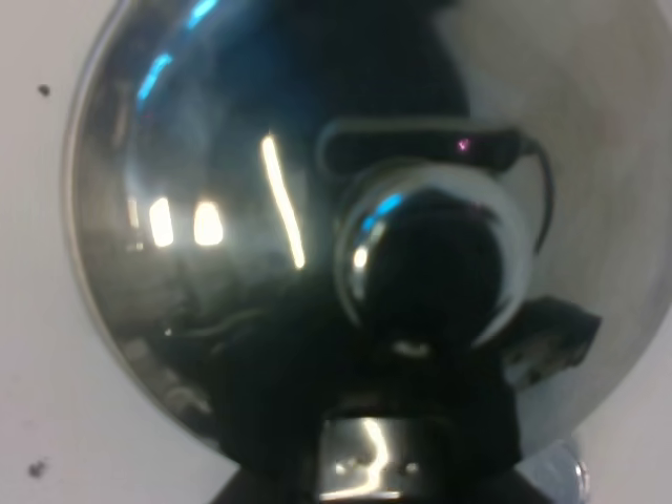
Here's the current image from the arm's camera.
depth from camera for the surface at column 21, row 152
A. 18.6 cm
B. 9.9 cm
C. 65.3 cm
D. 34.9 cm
A.
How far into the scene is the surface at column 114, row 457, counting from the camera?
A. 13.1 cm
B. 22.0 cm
B.
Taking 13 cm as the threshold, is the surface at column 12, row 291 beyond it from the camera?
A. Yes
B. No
A.
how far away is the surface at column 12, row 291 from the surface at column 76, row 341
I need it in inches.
1.0 in.
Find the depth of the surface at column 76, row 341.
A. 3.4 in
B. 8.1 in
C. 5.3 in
B.
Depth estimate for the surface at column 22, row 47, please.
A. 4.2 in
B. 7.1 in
B.
